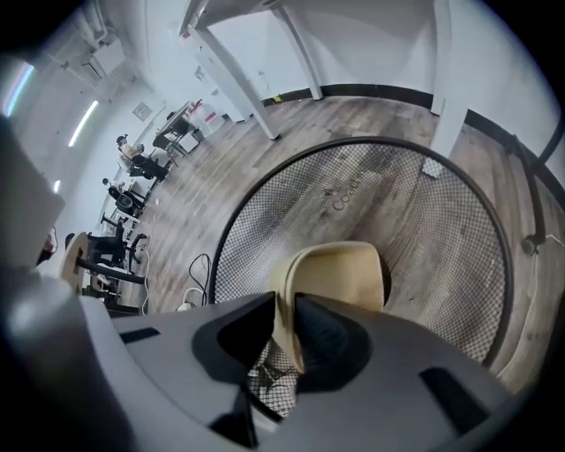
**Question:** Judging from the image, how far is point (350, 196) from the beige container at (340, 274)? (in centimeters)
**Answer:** 29.2 cm

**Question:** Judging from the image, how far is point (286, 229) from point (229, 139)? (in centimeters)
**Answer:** 119.5 cm

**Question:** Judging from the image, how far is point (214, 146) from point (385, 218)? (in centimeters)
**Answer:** 162.4 cm

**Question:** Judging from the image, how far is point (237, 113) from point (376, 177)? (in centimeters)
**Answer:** 149.6 cm

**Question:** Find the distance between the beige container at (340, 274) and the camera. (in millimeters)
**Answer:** 145 mm

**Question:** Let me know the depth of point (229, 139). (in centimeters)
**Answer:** 108.3 cm

